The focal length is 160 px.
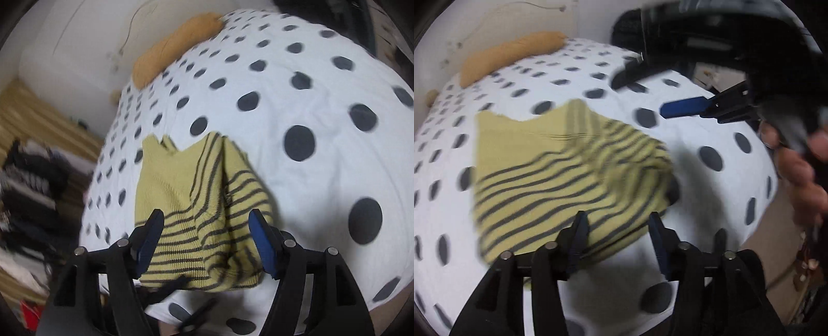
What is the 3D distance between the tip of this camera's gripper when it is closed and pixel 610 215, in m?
0.044

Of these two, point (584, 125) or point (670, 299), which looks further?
point (584, 125)

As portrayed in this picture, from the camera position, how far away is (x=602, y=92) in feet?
1.164

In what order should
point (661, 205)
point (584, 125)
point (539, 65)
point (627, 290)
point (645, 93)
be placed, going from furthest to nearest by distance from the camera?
point (539, 65)
point (645, 93)
point (584, 125)
point (661, 205)
point (627, 290)

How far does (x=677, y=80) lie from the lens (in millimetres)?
450

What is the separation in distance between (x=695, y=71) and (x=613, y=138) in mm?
1495

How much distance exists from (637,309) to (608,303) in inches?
1.45

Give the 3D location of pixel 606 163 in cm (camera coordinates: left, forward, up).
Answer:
(1.6, 21.6, 1.4)

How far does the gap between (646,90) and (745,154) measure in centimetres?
29.1

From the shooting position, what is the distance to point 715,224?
0.614 feet

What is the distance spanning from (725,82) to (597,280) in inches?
52.98

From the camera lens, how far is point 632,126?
0.861 ft

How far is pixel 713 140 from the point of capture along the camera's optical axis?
0.910 ft

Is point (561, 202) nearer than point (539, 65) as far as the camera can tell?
Yes

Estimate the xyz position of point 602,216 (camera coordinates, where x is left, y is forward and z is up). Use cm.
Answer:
(1.8, 17.0, -4.7)

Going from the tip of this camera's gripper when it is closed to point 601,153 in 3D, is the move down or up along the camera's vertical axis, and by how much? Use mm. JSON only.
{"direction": "up", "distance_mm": 63}

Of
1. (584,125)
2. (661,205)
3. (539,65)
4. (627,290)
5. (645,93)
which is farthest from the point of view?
(539,65)

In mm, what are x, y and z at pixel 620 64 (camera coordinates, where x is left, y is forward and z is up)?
(-9, 521, 426)

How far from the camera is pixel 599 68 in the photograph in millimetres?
483

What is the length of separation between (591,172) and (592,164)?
1.3 centimetres

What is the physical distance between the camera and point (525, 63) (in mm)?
601

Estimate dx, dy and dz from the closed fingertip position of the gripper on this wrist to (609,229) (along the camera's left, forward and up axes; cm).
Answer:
(1.0, 3.2, -2.5)

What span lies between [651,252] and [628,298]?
0.207 feet

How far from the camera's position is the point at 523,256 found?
6.8 cm

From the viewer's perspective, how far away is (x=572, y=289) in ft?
0.446

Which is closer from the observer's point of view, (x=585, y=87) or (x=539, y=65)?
(x=585, y=87)

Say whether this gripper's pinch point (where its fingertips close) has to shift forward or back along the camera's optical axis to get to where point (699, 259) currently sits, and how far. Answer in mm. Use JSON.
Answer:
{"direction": "back", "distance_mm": 67}
